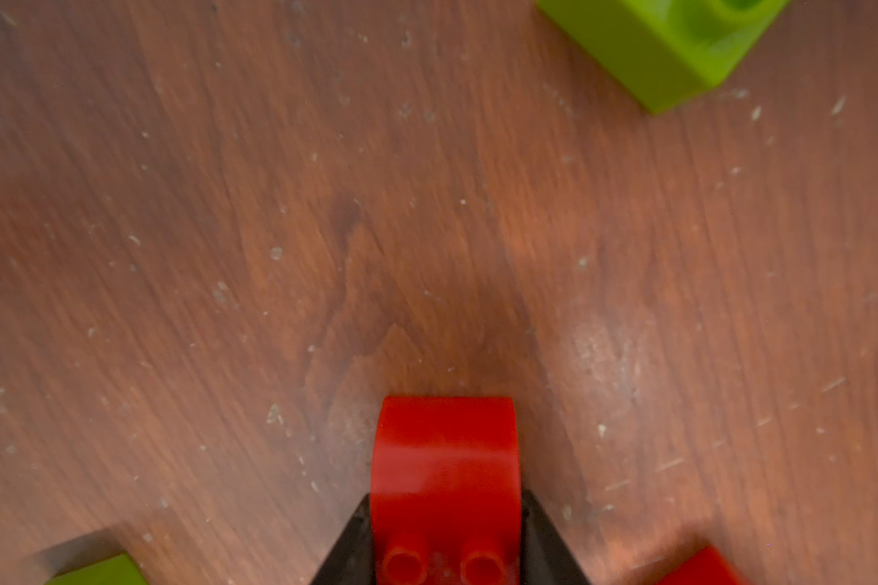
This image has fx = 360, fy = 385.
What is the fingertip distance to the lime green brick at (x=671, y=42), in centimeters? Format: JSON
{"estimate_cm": 10.3}
